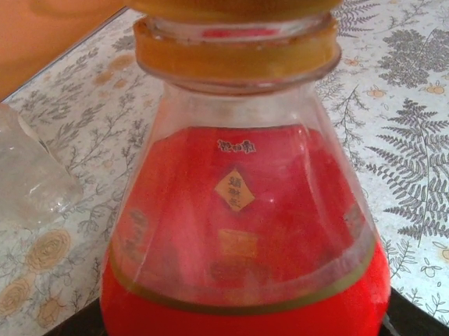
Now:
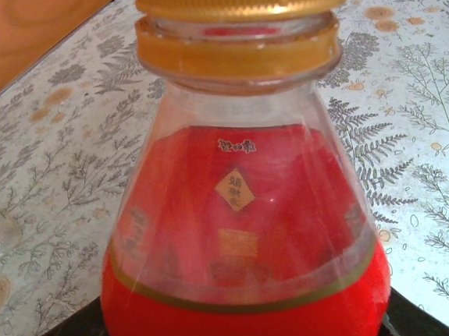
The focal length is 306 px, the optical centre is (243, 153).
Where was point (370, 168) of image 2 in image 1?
[446, 180]
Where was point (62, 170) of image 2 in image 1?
[122, 136]
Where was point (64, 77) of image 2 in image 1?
[128, 44]
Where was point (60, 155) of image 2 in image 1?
[121, 121]
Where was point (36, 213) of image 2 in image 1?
[96, 175]
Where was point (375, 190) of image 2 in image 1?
out of view
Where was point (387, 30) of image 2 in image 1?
out of view
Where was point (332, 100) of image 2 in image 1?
[407, 101]
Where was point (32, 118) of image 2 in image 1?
[95, 81]
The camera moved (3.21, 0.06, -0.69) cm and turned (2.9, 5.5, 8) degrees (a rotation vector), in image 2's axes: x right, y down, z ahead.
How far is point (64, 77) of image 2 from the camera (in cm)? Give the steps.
Match in image 1: (128, 44)
Lens distortion: small
Corrected for the turn = (128, 44) rotated by (-2.9, -5.5, -8) degrees = (82, 76)
Parallax in x = 82 - 64 = 18 px
Pixels from centre = 82 - 243 = -161 px
Depth = (focal length · move right - pixels from centre · move ahead) / parallax = (306 · 3.21 - (-161) · (-0.69)) / 18 = (982.26 - 111.09) / 18 = 871.17 / 18 = 48.4 cm
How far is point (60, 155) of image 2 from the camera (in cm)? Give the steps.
Match in image 1: (121, 121)
Lens distortion: small
Corrected for the turn = (121, 121) rotated by (-2.9, -5.5, -8) degrees = (84, 156)
Parallax in x = 84 - 60 = 24 px
Pixels from centre = 84 - 243 = -159 px
Depth = (focal length · move right - pixels from centre · move ahead) / parallax = (306 · 3.21 - (-159) · (-0.69)) / 24 = (982.26 - 109.71) / 24 = 872.55 / 24 = 36.4 cm
